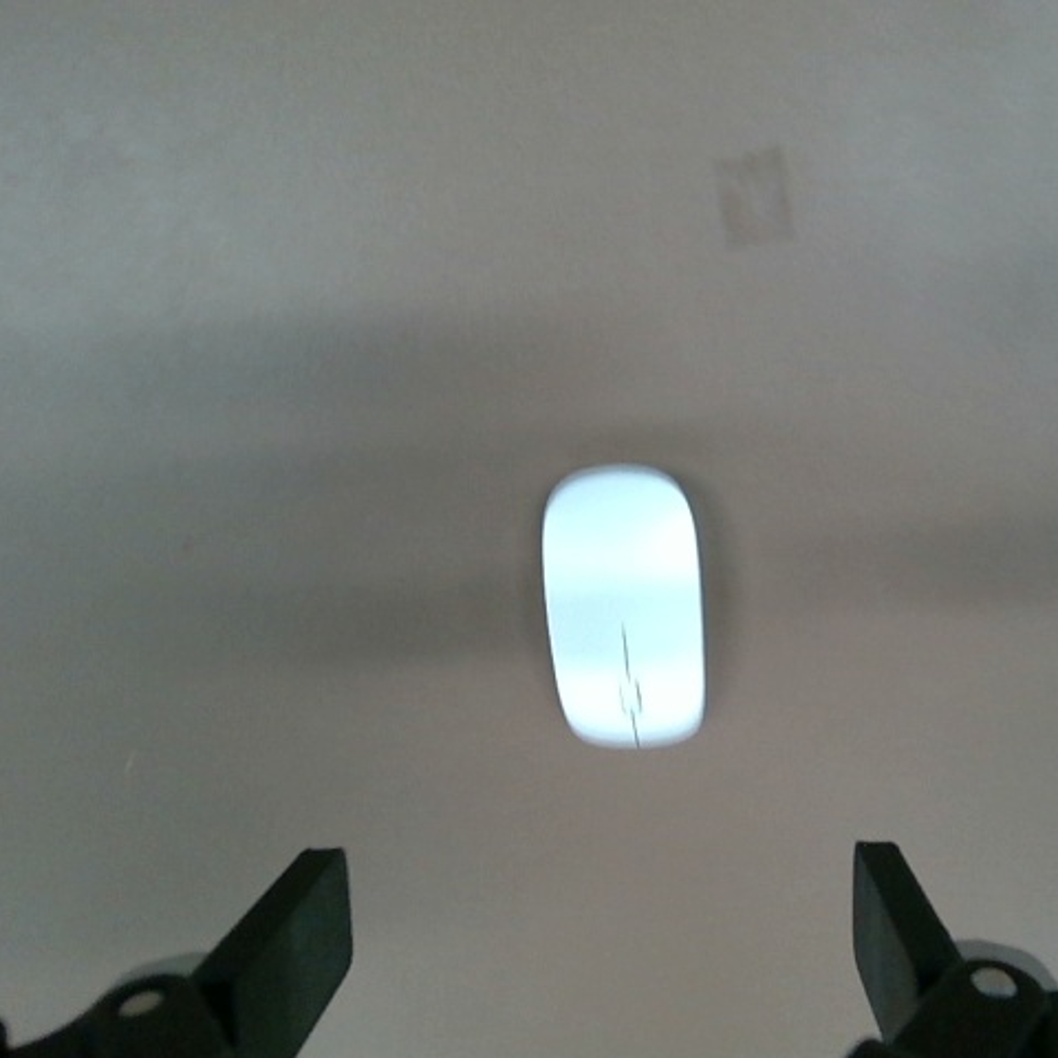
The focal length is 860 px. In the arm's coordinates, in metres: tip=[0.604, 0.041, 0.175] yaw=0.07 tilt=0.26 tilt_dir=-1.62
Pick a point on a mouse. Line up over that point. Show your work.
Mouse: at (624, 607)
Where the gripper would land: (644, 558)
Offset right in the picture ≈ -0.008 m
Offset up in the picture ≈ -0.019 m
Picture right, in the arm's axes = (cos(yaw), sin(yaw)) = (cos(0.07), sin(0.07)) = (0.998, 0.070)
Picture up, in the arm's axes = (-sin(yaw), cos(yaw)) = (-0.070, 0.998)
Move = offset right · picture right + offset up · picture up = -0.008 · (0.998, 0.070) + (-0.019) · (-0.070, 0.998) = (-0.007, -0.020) m
Goal = tip + move = (0.604, 0.041) + (-0.007, -0.020) = (0.597, 0.021) m
Distance to move = √((-0.007)² + (-0.020)²) = 0.021 m
Lined up already (within 0.02 m)? 0.021 ≥ 0.02, so no
